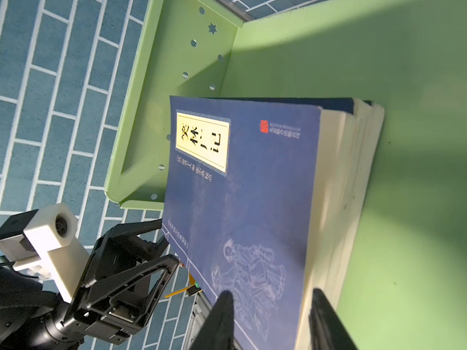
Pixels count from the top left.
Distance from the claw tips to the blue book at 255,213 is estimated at 4 centimeters.
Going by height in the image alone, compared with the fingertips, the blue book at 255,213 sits higher.
